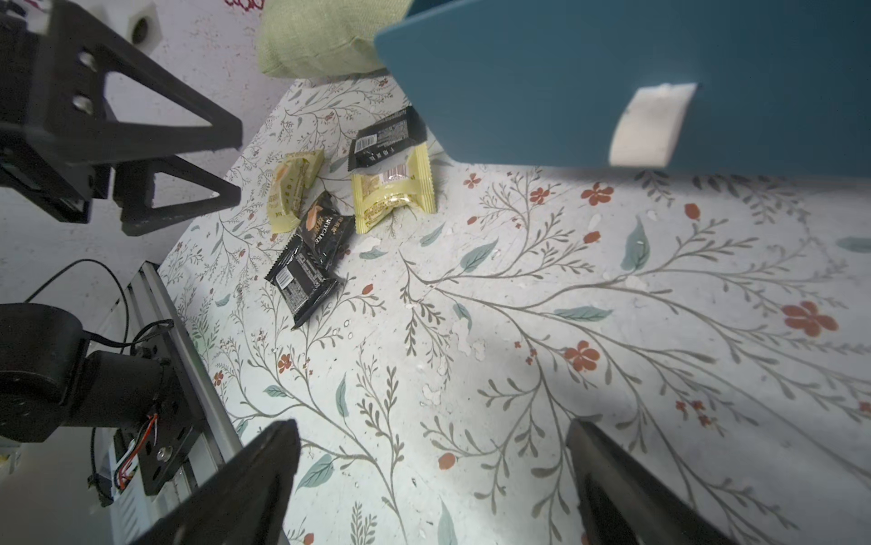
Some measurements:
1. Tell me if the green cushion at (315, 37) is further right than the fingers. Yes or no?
No
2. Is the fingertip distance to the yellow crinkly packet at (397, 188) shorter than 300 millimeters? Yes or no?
Yes
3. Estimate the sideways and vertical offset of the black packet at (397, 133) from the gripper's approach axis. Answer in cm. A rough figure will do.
4 left and 6 up
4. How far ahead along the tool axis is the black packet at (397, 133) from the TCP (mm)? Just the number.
267
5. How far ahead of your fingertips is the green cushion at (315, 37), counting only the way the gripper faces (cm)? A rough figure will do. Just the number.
36
